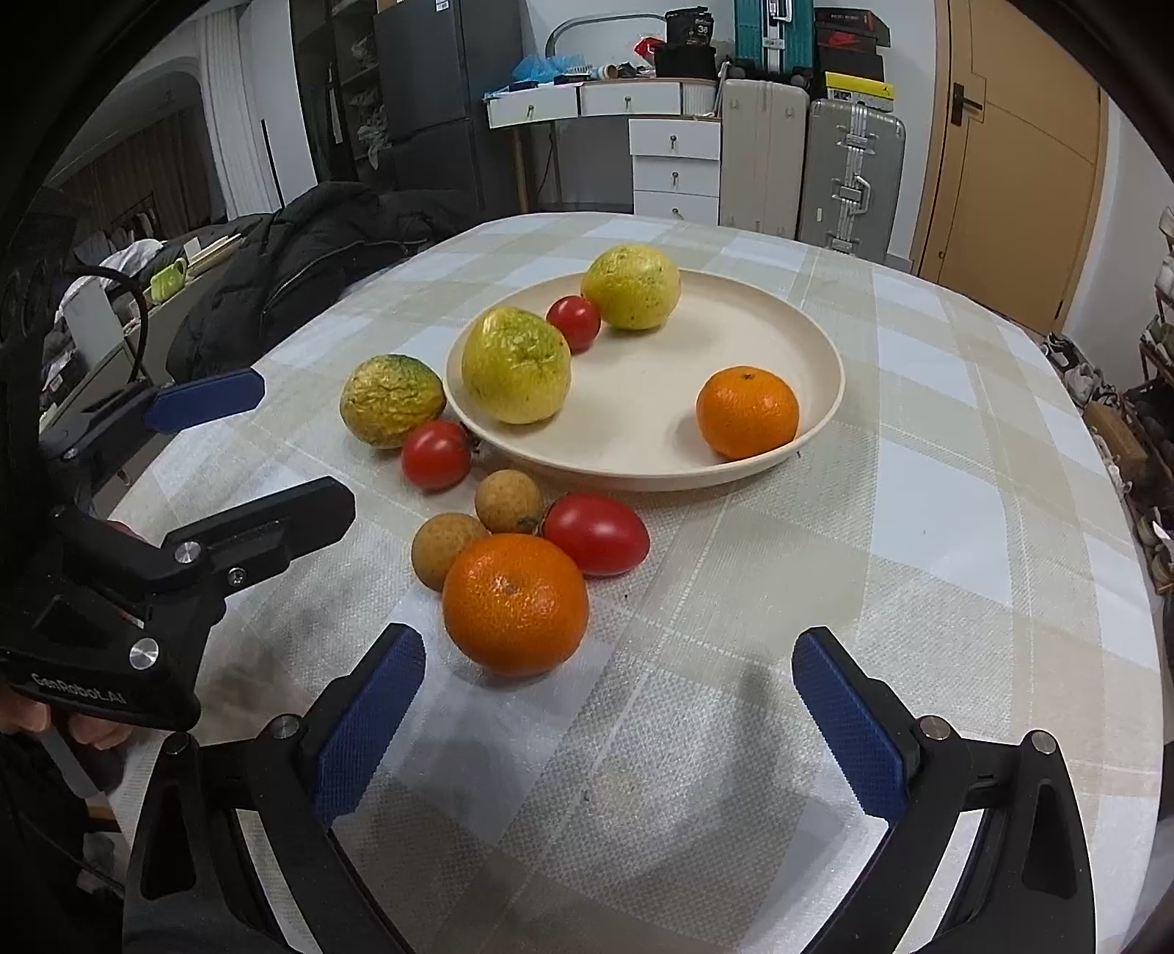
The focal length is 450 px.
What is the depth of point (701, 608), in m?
0.156
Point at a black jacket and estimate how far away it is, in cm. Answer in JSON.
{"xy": [336, 233], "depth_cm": 59.3}
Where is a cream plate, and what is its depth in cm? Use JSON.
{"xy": [625, 425], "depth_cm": 21.6}
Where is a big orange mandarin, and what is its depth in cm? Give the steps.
Location: (515, 594)
Endpoints: (442, 605), (588, 605)
Apparent size = 588 − 442 = 146 px
Real size ≈ 4.3 cm
Depth = focal length × real size ÷ apparent size = 450 × 4.3 ÷ 146 = 13.3 cm
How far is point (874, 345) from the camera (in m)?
0.274
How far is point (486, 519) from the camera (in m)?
0.162
